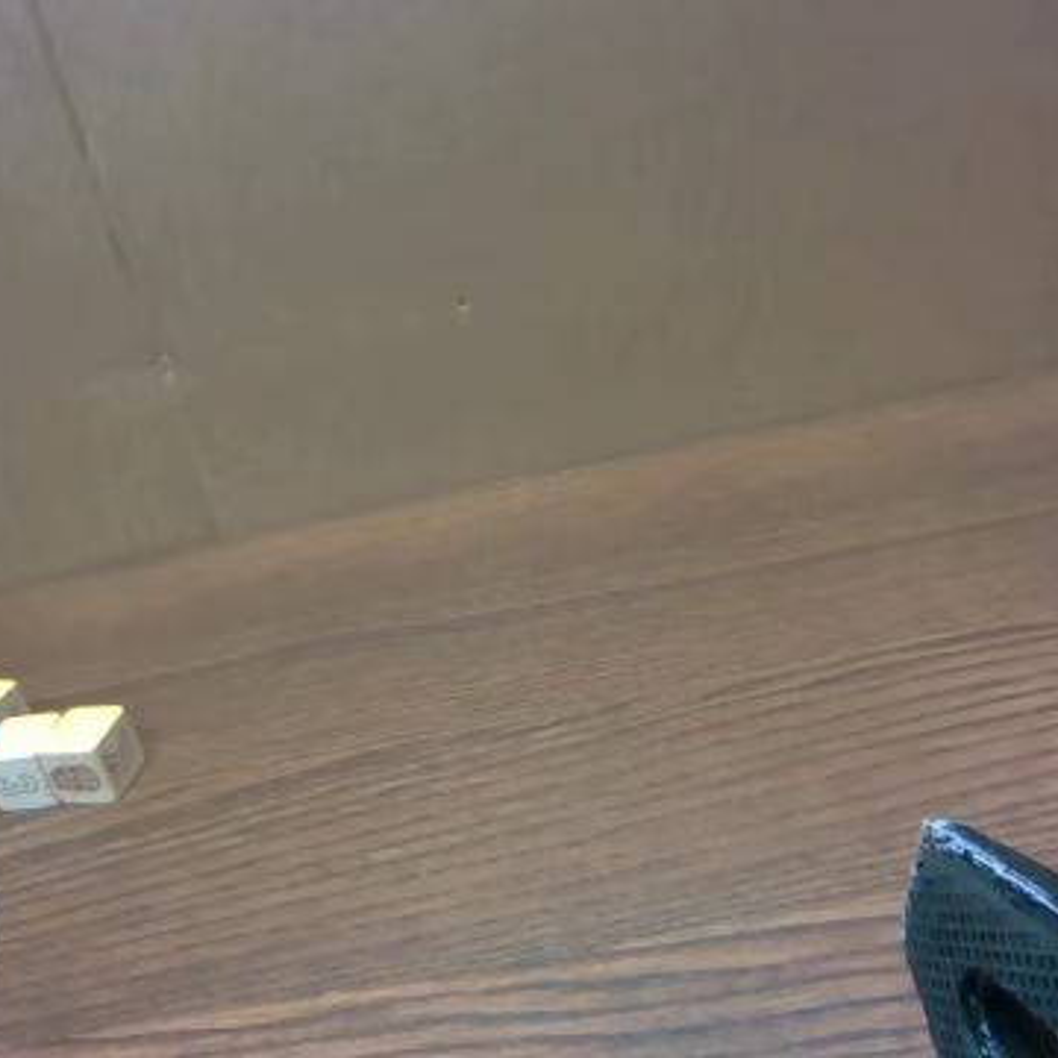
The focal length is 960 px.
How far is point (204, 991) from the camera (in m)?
0.316
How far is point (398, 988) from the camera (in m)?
0.300
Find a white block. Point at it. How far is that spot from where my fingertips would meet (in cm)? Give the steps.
Where the fingertips would meet: pixel (439, 875), depth: about 9.5 cm
White block: pixel (10, 759), depth: about 41.3 cm
Forward = object depth - fingertip depth = 41.3 - 9.5 = 31.8 cm
Right of the fingertips: about -18.7 cm
Down from the fingertips: about 6.7 cm
Straight-line distance = sqrt(forward^2 + right^2 + down^2) = sqrt(31.8^2 + (-18.7)^2 + 6.7^2) = 37.5 cm
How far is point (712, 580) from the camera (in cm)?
47.0
